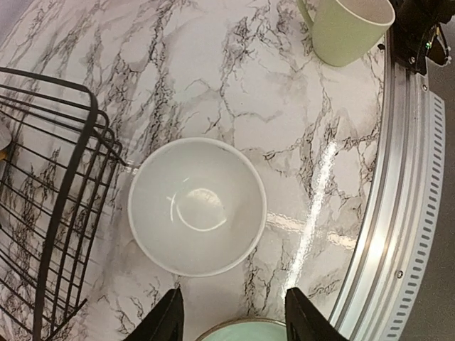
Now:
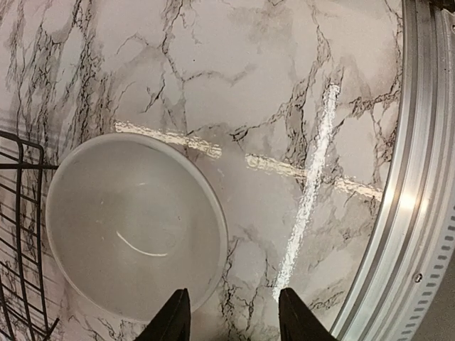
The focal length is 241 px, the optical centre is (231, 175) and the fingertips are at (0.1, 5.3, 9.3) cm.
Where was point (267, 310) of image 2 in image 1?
[281, 292]
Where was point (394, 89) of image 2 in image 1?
[374, 132]
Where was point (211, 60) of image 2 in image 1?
[253, 104]
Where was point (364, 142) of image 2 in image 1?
[352, 167]
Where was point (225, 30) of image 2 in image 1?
[263, 86]
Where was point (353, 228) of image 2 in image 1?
[345, 228]
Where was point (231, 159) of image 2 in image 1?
[263, 171]
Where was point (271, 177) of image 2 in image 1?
[288, 186]
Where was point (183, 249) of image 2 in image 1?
[223, 231]
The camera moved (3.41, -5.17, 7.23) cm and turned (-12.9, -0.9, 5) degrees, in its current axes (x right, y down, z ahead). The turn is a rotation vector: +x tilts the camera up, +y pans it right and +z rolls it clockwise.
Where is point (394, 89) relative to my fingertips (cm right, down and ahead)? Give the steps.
Same point in image 1: (374, 132)
Lens distortion: too large to triangulate
Depth by eye ≈ 16.7 cm
Right of the camera ≈ 14.1 cm
Down from the camera ≈ -7.5 cm
Offset = (right, down, depth) - fingertips = (14.1, -7.5, 16.7) - (0.1, 5.3, 9.3) = (14.0, -12.8, 7.4) cm
Would the fingertips close on that exact spot? no
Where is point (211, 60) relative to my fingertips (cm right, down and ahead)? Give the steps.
Same point in image 1: (253, 104)
Lens distortion: large, but it has little effect on this depth
Corrected for the turn = (253, 104) rotated by (12.9, 0.9, -5) degrees = (250, 37)
Shift in x = 250 - 211 = 39 px
Pixels from centre = 250 - 231 = 19 px
Depth = (focal length * move right - pixels from centre * move ahead) / shift = (241 * 3.41 - 19 * 7.23) / 39 = (821.81 - 137.37) / 39 = 684.44 / 39 = 17.5 cm
Right of the camera ≈ -1.6 cm
Down from the camera ≈ -9.1 cm
Offset = (right, down, depth) - fingertips = (-1.6, -9.1, 17.5) - (0.1, 5.3, 9.3) = (-1.7, -14.4, 8.2) cm
Would the fingertips close on that exact spot? no
